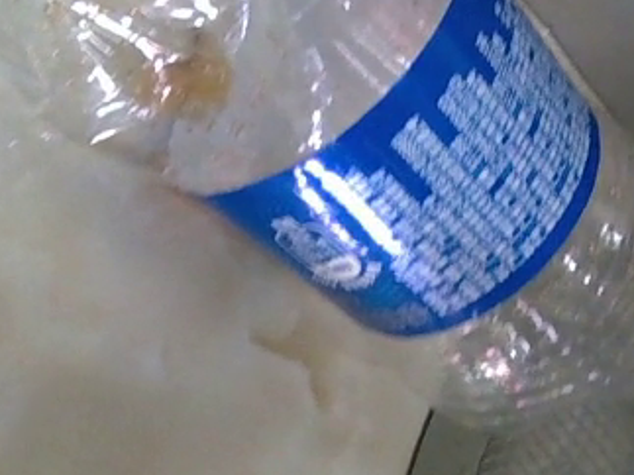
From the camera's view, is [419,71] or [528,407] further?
[528,407]

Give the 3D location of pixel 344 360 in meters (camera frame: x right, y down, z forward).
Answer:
(0.006, 0.026, 0.171)

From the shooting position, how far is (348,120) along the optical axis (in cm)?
9.3

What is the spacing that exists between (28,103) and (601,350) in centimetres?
10.0

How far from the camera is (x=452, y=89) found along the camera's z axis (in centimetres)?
9.5

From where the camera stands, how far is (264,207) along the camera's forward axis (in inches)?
4.00

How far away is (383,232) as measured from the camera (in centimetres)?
10.3

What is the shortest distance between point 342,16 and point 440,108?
0.057ft

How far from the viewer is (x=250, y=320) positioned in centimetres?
15.0

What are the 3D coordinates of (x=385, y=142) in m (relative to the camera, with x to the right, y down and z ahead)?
(0.009, -0.012, 0.095)

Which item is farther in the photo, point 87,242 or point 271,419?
point 271,419

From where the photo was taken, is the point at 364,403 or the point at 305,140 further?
the point at 364,403

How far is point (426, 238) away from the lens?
0.342 feet

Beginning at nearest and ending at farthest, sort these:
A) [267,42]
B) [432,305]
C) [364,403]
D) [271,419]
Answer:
[267,42], [432,305], [271,419], [364,403]

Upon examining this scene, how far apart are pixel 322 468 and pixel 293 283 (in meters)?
0.04

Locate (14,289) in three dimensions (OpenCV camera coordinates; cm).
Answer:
(-4.4, 0.7, 11.5)

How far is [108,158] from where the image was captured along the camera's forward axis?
12.4 centimetres

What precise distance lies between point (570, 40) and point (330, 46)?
16.0cm

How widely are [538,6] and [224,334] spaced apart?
0.438ft

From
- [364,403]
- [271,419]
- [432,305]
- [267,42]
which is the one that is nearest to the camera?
[267,42]

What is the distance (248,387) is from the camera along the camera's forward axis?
151mm

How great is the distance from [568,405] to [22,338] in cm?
9.2

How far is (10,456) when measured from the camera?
118mm
